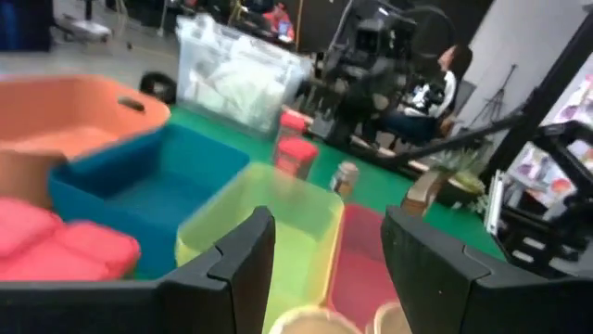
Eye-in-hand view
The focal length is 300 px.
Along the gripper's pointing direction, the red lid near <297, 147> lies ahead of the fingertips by 34.3 centimetres.
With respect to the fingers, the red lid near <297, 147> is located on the left.
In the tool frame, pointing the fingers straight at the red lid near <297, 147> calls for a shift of 1.4 centimetres to the left and 6.8 centimetres down.
